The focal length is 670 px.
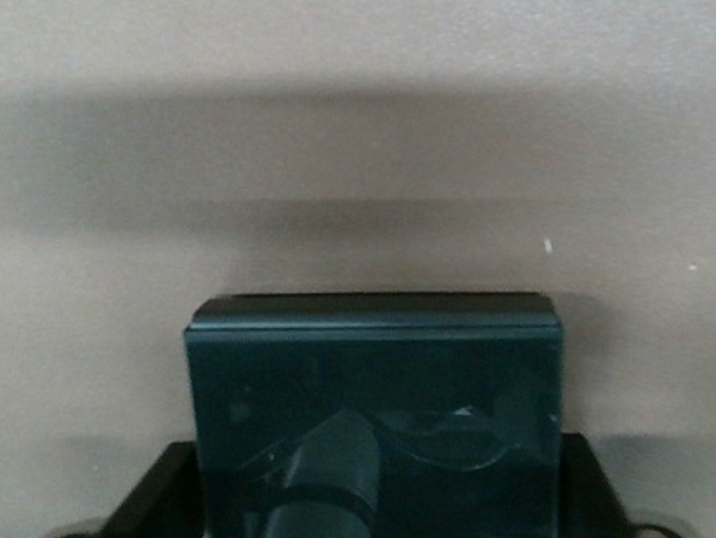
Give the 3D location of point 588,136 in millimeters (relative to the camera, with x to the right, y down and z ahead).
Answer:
(44, -25, 123)

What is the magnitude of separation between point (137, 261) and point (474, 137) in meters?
0.074

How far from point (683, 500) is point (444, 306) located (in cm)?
7.1

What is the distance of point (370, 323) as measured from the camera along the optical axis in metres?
0.125

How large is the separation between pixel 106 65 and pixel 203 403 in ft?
0.222

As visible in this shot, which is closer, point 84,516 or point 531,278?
point 531,278

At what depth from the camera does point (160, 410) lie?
0.154 metres

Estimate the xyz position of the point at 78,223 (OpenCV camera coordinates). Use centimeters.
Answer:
(-5.7, -1.0, 14.3)

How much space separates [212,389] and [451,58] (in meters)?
0.076

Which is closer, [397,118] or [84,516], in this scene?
[397,118]

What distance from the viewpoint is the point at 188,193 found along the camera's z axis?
138 millimetres

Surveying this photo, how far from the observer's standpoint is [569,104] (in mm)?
122

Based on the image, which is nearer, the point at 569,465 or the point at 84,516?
the point at 569,465

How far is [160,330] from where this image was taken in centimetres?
14.8

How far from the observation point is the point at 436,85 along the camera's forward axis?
12.5 centimetres

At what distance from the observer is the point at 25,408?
15.9cm

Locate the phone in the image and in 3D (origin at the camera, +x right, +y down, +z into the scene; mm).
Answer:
[373, 446], at (3, 33, 130)

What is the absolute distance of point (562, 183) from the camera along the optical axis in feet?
0.416
